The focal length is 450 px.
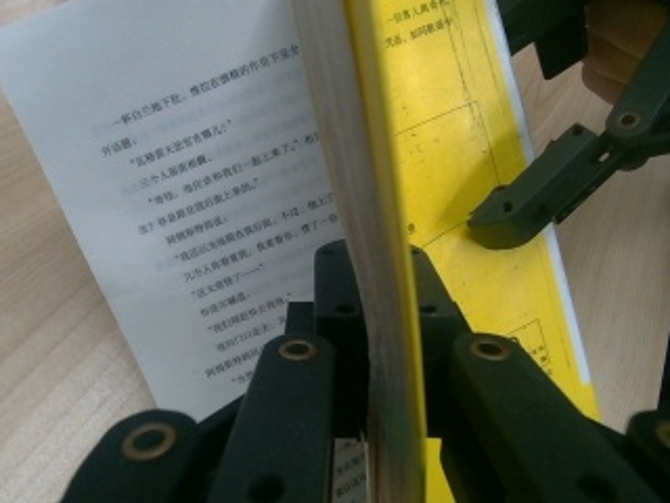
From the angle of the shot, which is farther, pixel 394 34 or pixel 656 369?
pixel 656 369

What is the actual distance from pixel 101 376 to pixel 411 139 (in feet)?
0.468

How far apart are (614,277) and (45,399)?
0.993 feet

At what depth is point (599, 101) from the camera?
36.6cm

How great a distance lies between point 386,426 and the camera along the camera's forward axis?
78 millimetres

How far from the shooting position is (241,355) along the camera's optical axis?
0.164 metres

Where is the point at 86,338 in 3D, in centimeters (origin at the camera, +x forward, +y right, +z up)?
(17.3, -9.7, -3.4)

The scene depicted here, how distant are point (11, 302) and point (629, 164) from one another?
22.0 cm

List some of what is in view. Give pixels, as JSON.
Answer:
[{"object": "loose white printed page", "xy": [181, 210]}]

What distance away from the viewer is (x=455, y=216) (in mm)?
133

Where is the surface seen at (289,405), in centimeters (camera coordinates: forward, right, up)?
(6.2, -0.6, -2.1)

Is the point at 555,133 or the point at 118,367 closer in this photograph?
the point at 118,367

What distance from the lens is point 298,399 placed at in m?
0.063

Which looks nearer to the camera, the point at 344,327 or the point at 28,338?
the point at 344,327

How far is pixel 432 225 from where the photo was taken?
130mm

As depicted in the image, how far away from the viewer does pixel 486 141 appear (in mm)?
130

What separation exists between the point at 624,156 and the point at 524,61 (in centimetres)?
26.1

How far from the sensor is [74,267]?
0.183 m
